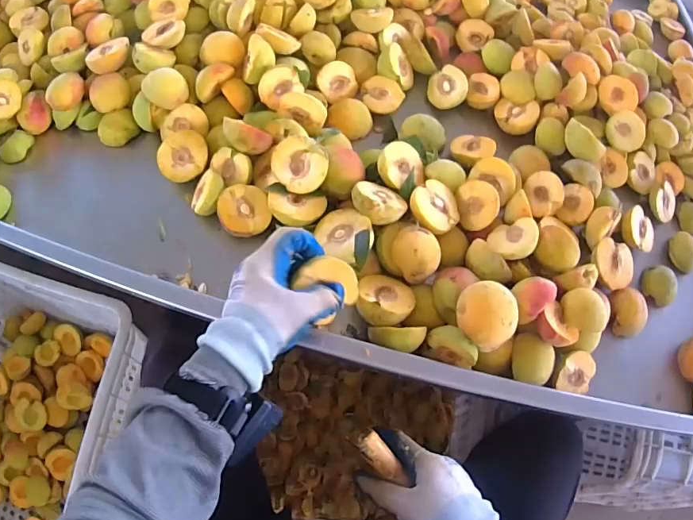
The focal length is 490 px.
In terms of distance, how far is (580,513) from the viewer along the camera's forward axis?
0.859m

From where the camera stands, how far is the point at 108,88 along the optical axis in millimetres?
567

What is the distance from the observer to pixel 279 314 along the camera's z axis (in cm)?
38.2

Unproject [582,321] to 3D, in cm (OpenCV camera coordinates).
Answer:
(24.8, 6.5, 46.7)

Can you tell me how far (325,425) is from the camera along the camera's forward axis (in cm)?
71.3

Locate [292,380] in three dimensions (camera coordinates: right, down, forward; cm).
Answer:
(-8.1, 18.6, 73.3)

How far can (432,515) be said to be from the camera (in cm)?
37.2

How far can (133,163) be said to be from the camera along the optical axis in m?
0.581

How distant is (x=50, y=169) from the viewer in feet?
1.847

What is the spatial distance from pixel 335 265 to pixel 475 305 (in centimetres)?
13.8

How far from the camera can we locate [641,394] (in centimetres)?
50.7

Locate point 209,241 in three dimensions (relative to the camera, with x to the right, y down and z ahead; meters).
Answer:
(-0.155, -0.021, 0.541)

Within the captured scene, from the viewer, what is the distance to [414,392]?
0.764m
